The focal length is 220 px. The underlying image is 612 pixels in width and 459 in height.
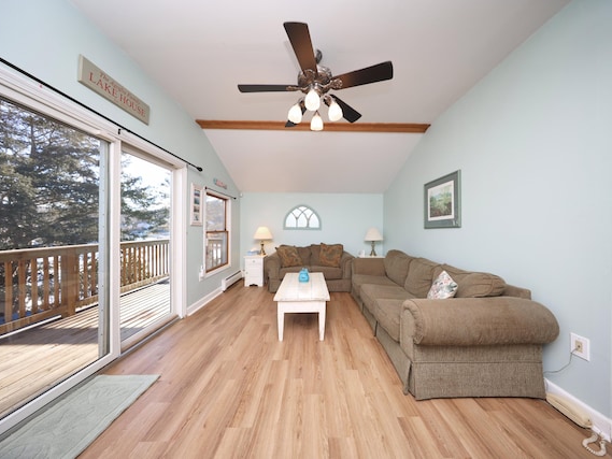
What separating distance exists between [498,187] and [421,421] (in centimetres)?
190

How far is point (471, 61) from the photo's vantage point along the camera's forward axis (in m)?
1.83

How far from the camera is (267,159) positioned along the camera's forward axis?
3.96 metres

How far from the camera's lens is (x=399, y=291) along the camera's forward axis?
8.19 ft

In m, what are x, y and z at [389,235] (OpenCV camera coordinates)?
(1.81, 0.14, 4.50)

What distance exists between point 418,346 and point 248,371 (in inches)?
50.6

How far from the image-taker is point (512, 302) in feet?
4.40

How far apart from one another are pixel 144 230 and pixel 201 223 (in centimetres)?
77

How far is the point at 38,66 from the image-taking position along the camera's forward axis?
1405mm

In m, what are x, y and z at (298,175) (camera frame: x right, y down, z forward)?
(-0.11, -1.08, 4.39)

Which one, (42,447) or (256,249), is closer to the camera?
(42,447)

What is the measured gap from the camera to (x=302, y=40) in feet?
4.22

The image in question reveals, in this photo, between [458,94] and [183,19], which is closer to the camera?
[183,19]

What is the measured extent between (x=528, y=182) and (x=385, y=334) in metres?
1.67

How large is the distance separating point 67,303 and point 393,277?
345cm

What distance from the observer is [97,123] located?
174 cm

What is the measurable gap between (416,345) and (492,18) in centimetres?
231

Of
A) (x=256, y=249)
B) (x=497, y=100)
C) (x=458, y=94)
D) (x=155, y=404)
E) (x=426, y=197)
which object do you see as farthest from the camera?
(x=256, y=249)

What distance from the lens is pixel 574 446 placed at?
1.04 m

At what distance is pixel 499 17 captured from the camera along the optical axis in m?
1.42

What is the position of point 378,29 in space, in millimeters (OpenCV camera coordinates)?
(547, -1482, 1582)

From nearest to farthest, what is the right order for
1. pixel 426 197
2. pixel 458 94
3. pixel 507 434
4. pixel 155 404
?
pixel 507 434 < pixel 155 404 < pixel 458 94 < pixel 426 197

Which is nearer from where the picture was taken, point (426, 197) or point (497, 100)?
point (497, 100)
